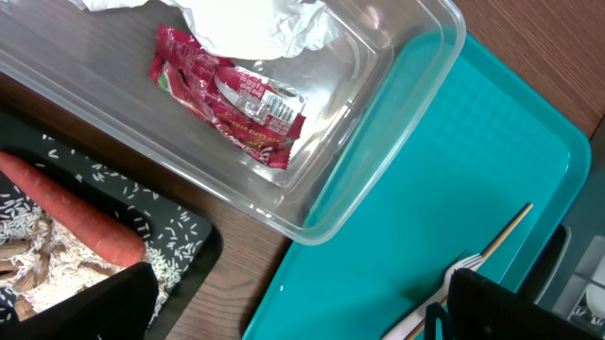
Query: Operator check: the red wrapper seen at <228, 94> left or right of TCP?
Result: left
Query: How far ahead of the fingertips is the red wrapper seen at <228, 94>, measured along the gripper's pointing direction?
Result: 18.3 cm
